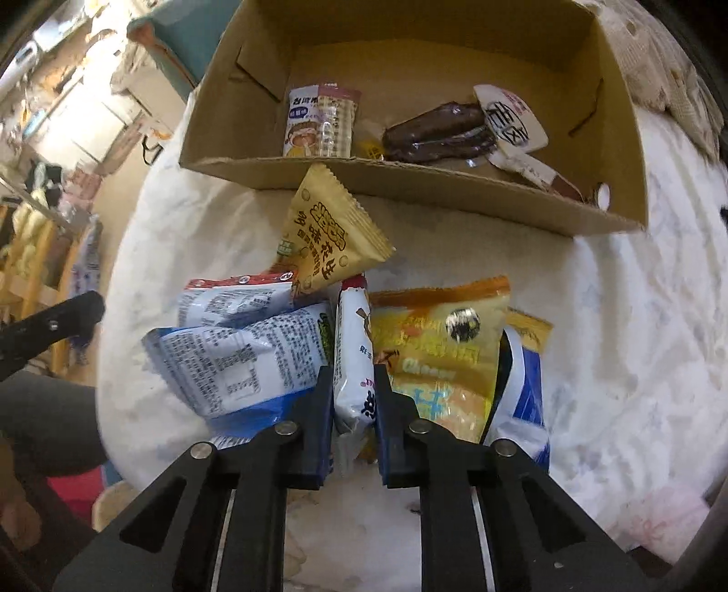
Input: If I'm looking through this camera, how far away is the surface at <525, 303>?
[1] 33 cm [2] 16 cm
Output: [2] 16 cm
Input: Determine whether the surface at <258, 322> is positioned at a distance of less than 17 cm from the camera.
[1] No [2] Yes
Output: [2] Yes
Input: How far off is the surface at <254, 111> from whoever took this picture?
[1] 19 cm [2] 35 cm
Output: [1] 19 cm
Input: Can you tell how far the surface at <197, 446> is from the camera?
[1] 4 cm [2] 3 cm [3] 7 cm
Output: [3] 7 cm
